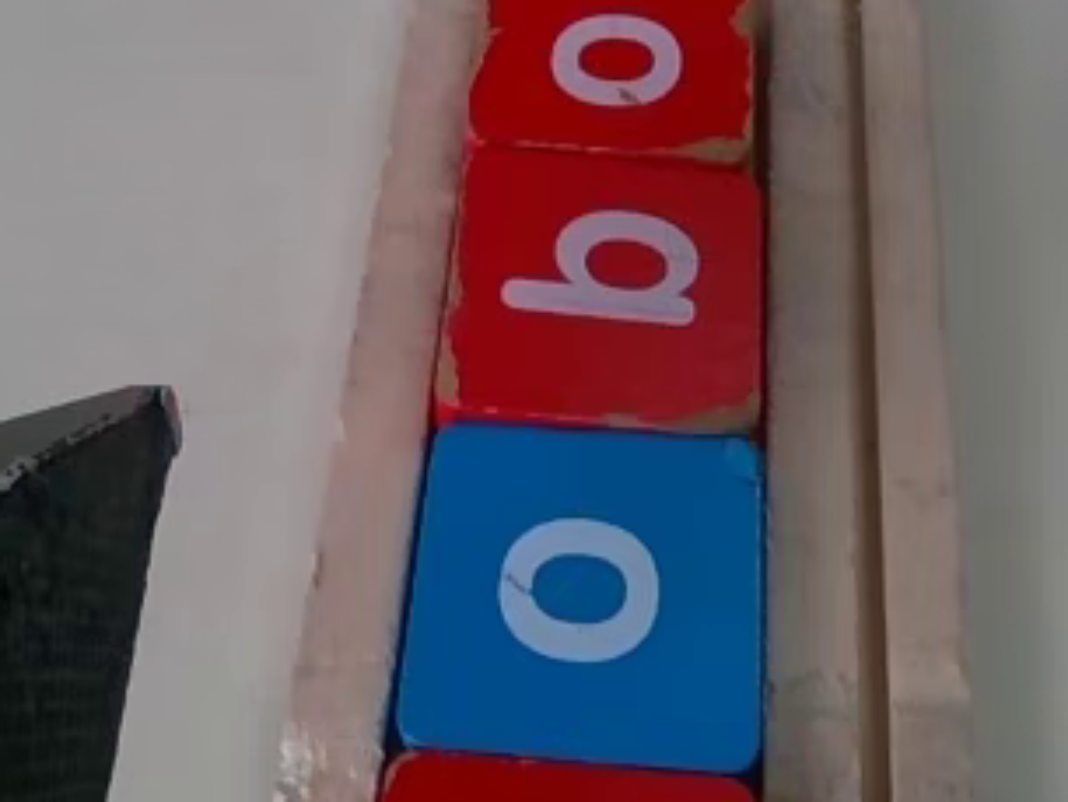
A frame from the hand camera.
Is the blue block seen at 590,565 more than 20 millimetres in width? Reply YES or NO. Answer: YES
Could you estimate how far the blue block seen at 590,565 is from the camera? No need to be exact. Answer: About 12 centimetres.
